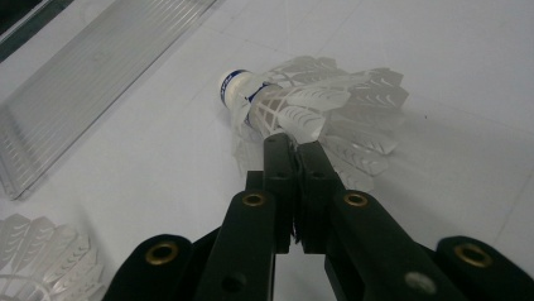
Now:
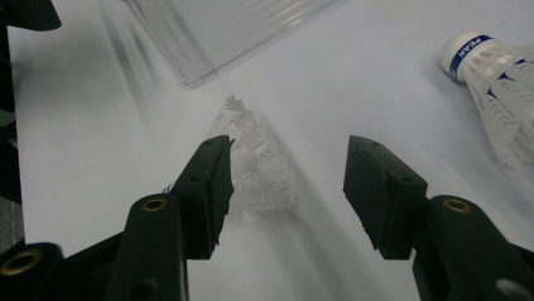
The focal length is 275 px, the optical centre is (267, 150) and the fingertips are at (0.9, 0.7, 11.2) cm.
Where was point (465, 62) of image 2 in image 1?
[228, 99]
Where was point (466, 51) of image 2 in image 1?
[224, 89]
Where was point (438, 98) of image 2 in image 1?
[229, 137]
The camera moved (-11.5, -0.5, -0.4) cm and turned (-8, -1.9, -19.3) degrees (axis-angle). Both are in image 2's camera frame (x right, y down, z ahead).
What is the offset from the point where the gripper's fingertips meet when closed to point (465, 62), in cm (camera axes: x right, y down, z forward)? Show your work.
In image 1: (228, 99)
Lens distortion: small
Without the rotation = (228, 99) rotated by (8, 1.9, 19.3) degrees = (262, 50)
Parallax in x = 262 - 465 = -203 px
Pixels from centre = 262 - 267 = -5 px
Depth = (focal length · move right - pixels from centre · move ahead) / parallax = (275 · (-11.5) - (-5) · (-0.4)) / (-203) = (-3162.5 - 2) / (-203) = -3164.5 / (-203) = 15.6 cm
Right of the camera ≈ 11.4 cm
Down from the camera ≈ -5.0 cm
From the fingertips = (right, down, depth) - fingertips = (11.4, -5.0, 15.6) - (0.9, 0.7, 11.2) = (10.5, -5.7, 4.4) cm
Would closing now pinch that exact spot? no
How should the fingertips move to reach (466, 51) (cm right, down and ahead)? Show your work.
In image 1: (224, 89)
Lens distortion: small
Without the rotation = (224, 89) rotated by (8, 1.9, 19.3) degrees = (261, 38)
Parallax in x = 261 - 466 = -205 px
Pixels from centre = 261 - 267 = -6 px
Depth = (focal length · move right - pixels from centre · move ahead) / parallax = (275 · (-11.5) - (-6) · (-0.4)) / (-205) = (-3162.5 - 2.4) / (-205) = -3164.9 / (-205) = 15.4 cm
Right of the camera ≈ 11.3 cm
Down from the camera ≈ -5.6 cm
From the fingertips = (right, down, depth) - fingertips = (11.3, -5.6, 15.4) - (0.9, 0.7, 11.2) = (10.4, -6.3, 4.2) cm
Would closing now pinch that exact spot? no
